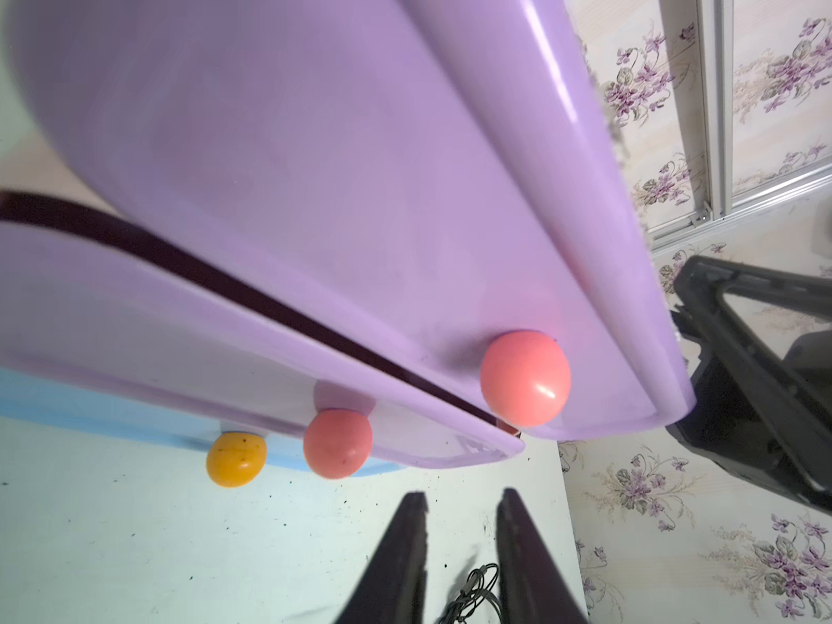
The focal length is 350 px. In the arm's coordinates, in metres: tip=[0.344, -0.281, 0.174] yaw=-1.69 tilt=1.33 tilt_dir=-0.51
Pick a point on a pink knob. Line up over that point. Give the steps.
Pink knob: at (527, 386)
Going straight down, the gripper lands at: (174, 542)
Gap right in the image: about -0.018 m (as if seen from straight overhead; perspective puts the point's pixel right of the landing spot)
Gap up in the image: about 0.018 m
Image right, in the arm's axes = (cos(yaw), sin(yaw)) = (cos(-1.69), sin(-1.69)) = (-0.119, -0.993)
Image up, in the arm's axes = (-sin(yaw), cos(yaw)) = (0.993, -0.119)
Move = gap right * image right + gap up * image up = -0.018 * (-0.119, -0.993) + 0.018 * (0.993, -0.119) = (0.020, 0.016) m
Target = tip + move = (0.344, -0.281) + (0.020, 0.016) = (0.364, -0.265) m
Length of the move = sqrt(0.020^2 + 0.016^2) = 0.026 m
Already lined up (within 0.02 m)? 0.026 >= 0.02, so no
